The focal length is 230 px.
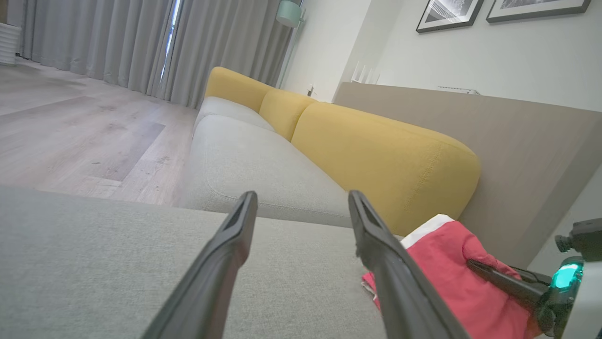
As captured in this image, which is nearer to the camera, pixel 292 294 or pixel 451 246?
pixel 292 294

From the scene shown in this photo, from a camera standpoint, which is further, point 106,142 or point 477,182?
point 106,142

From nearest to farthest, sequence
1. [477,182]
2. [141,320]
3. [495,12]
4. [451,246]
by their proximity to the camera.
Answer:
[141,320], [451,246], [477,182], [495,12]

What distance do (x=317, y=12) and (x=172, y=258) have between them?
314.3cm

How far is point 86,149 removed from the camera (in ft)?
3.73

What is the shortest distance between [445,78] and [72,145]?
206.3cm

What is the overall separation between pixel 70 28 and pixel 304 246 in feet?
12.56

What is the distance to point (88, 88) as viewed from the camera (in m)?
2.20

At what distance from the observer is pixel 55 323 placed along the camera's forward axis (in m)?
0.15

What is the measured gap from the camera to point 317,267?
0.33 m

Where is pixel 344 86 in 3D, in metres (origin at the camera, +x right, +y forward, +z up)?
(0.344, 1.792, 0.723)

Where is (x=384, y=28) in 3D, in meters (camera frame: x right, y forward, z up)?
(0.661, 1.789, 1.195)

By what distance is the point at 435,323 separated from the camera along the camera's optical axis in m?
0.05

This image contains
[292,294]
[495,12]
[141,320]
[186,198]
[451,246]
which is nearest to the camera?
[141,320]

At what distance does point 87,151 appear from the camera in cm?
112.7

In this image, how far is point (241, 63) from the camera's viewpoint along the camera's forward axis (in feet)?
10.62

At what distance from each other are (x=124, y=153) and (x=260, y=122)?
0.94 meters

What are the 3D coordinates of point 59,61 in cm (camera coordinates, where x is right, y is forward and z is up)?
(-281.1, 252.3, 138.0)

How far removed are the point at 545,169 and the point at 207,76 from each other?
349.2 cm

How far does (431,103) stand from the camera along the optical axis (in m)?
1.07

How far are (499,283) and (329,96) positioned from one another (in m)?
1.89

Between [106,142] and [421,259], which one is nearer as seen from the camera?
[421,259]

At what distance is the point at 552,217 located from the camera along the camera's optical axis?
718mm
